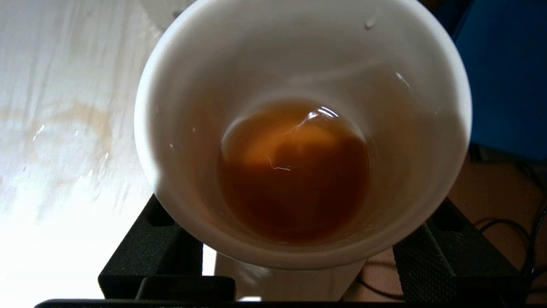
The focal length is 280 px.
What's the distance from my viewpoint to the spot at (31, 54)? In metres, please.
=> Around 0.188 metres.
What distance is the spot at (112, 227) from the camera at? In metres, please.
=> Around 0.179 metres.
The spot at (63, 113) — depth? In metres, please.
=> Around 0.183 metres.
